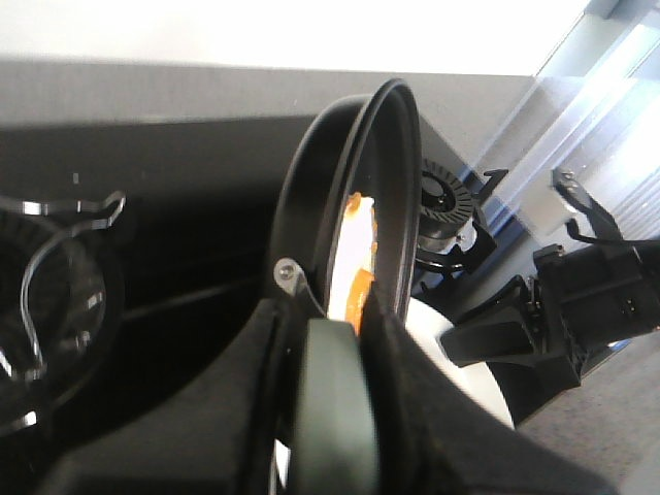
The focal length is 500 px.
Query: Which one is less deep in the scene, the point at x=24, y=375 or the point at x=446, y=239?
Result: The point at x=24, y=375
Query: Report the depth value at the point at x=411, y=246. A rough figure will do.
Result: 26 cm
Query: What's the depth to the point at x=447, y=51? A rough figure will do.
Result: 84 cm
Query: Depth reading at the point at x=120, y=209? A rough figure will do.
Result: 35 cm
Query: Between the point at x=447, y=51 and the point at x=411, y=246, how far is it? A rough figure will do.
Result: 67 cm
